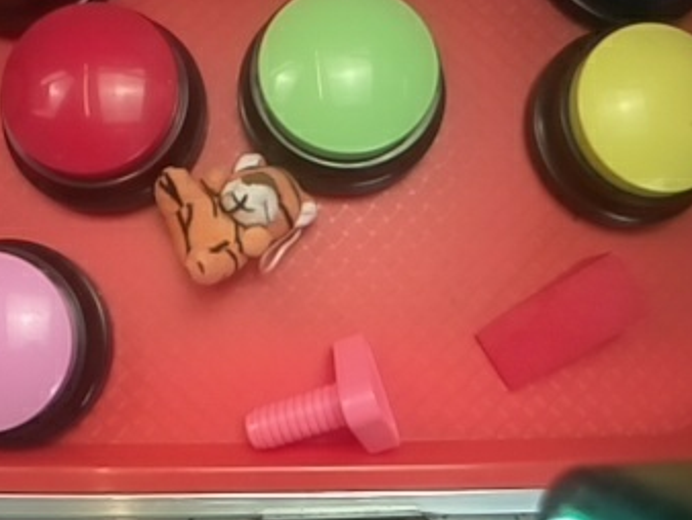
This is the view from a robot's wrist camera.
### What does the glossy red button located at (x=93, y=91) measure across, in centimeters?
roughly 7.3 cm

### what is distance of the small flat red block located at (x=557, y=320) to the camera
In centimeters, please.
It's about 27.9 cm away.

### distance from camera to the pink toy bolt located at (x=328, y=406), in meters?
Looks like 0.261 m.

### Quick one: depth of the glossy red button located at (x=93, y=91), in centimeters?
Somewhere near 25.4 cm.

